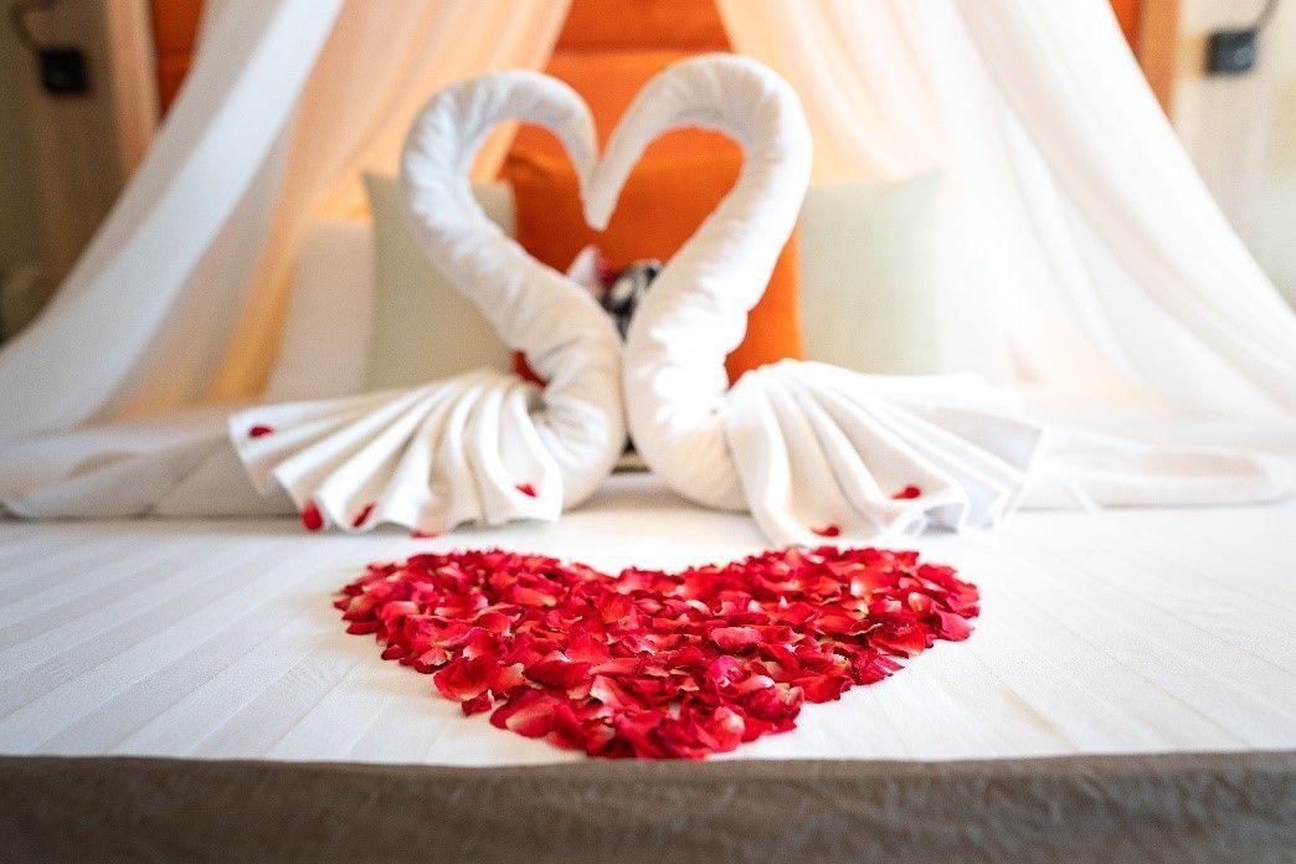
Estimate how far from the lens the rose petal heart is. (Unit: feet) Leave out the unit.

4.0

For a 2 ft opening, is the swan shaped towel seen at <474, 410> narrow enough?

yes

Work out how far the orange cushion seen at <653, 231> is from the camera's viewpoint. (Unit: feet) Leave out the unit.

6.6

